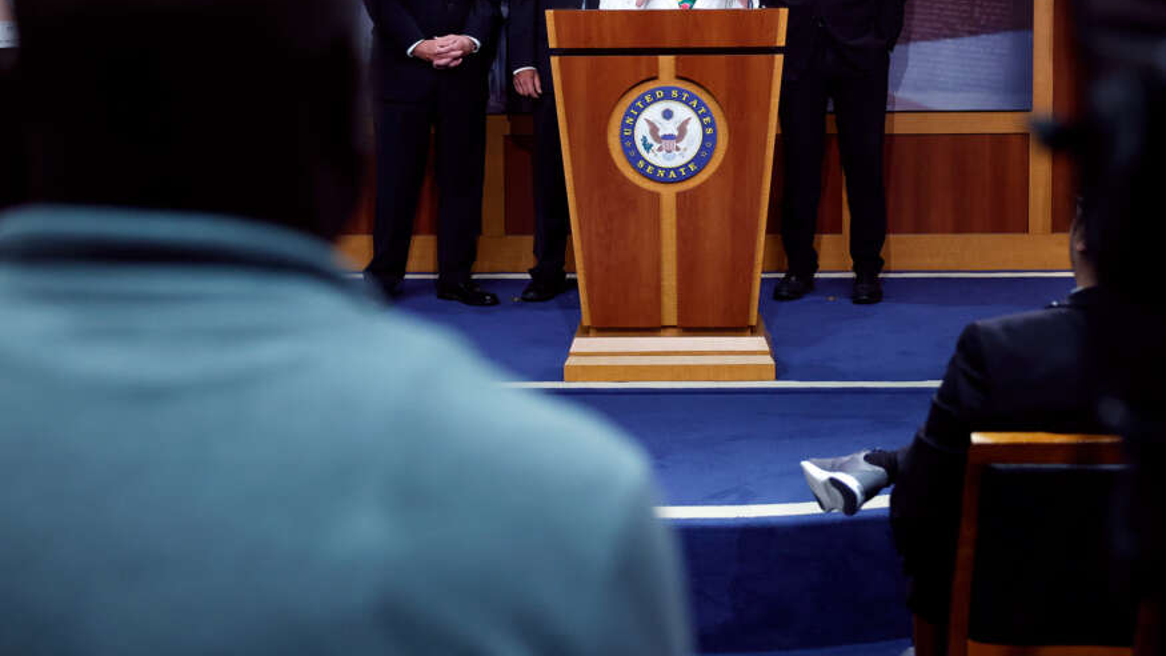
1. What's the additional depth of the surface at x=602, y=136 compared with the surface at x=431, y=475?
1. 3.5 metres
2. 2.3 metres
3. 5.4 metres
1
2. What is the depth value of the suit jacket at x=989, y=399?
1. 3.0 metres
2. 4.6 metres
2
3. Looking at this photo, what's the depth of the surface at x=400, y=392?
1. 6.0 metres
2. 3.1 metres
2
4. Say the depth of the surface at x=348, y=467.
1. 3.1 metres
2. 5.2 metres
1
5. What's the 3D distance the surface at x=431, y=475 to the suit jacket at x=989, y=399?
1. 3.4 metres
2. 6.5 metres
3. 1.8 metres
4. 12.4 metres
3
